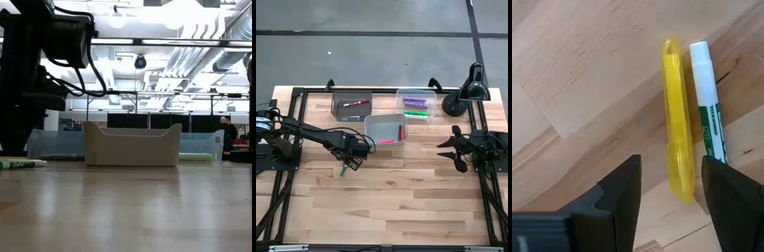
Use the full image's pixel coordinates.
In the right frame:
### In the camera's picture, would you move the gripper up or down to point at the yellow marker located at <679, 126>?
Up

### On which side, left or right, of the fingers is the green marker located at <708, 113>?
Right

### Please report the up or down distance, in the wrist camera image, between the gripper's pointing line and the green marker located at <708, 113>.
Up 1 inch

